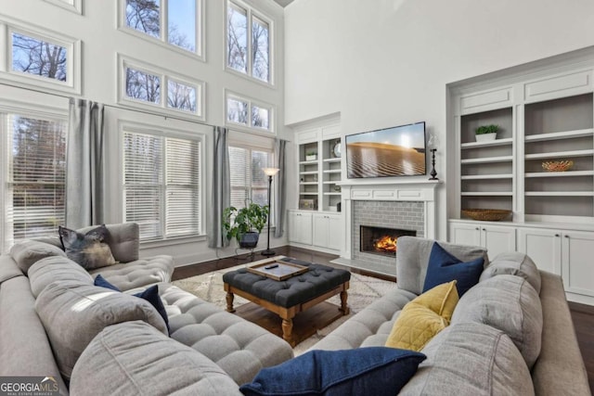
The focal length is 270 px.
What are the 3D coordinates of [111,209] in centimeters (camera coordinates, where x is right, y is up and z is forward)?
(-265, -16, 379)

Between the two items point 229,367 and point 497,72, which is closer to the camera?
point 229,367

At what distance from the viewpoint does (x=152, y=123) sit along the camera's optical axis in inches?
163

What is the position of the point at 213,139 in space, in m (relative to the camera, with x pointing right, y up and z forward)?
(-1.54, 1.07, 4.86)

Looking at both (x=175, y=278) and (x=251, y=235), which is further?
(x=251, y=235)

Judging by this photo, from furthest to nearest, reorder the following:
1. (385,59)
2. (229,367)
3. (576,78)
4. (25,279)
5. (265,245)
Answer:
(265,245) → (385,59) → (576,78) → (25,279) → (229,367)

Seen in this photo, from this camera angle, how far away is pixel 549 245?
3.05 m

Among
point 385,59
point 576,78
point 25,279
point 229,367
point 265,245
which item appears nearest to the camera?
point 229,367

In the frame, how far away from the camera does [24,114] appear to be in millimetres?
3139

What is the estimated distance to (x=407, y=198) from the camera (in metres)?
4.14

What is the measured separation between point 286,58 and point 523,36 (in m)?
4.35

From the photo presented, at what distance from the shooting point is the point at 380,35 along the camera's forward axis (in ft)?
14.7

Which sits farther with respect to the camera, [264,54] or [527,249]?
[264,54]

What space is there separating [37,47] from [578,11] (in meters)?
6.28

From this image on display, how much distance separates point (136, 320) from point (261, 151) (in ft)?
16.5

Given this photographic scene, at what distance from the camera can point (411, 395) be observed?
55cm

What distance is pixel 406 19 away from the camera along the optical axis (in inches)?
164

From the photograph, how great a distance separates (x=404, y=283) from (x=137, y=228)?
2.94 m

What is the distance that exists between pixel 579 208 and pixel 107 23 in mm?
6659

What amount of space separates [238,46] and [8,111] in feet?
12.4

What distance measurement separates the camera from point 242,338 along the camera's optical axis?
142 centimetres

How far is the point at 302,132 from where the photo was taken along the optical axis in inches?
243

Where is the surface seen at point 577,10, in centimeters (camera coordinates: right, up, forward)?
(308, 206, 291)
